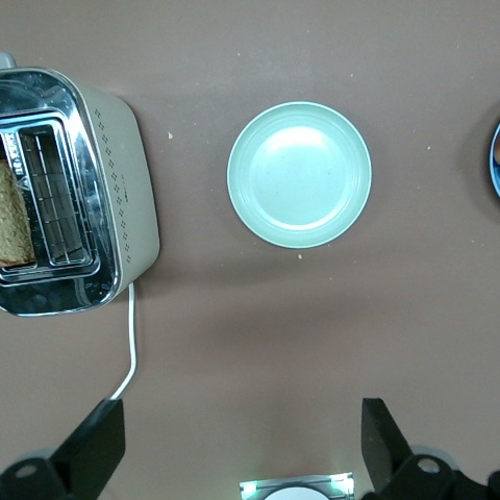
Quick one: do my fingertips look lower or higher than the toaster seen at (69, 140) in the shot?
lower
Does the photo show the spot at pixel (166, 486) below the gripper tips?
yes
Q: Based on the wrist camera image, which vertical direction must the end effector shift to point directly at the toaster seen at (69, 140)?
up
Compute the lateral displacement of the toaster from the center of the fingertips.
left 18.6 cm
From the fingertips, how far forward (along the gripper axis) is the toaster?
approximately 24.1 cm
